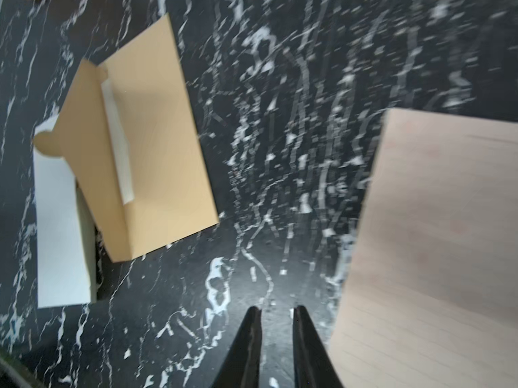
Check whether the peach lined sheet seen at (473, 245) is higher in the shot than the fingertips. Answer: Yes.
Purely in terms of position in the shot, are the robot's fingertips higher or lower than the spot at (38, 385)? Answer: Higher.
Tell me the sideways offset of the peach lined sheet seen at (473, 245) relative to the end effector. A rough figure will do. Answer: 5 in right.
